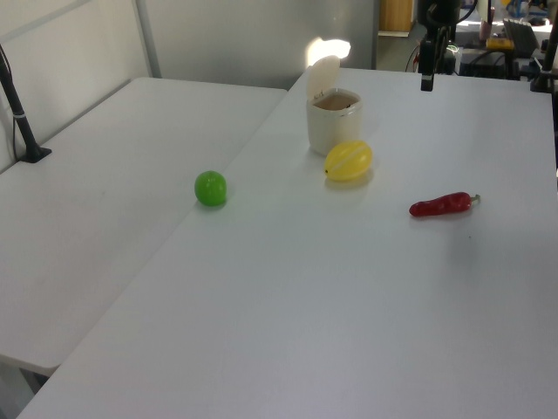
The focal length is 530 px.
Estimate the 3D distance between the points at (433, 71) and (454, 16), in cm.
9.7
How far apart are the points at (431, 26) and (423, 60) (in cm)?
5.9
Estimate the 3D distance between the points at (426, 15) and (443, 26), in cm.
3.5
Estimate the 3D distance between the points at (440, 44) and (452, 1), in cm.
7.7
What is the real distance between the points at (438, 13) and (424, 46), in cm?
5.9
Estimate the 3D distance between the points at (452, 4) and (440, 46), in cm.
7.6
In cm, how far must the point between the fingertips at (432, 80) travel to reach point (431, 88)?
4.7
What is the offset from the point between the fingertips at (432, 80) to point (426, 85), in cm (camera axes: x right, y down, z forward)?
-2.2, 2.0, -4.3
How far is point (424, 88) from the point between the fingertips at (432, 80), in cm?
5.3
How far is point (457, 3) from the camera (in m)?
0.915
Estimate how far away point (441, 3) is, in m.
0.908
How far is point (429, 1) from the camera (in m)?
0.920
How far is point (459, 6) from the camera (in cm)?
92.4
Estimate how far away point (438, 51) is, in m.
0.964
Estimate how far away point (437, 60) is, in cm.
96.7
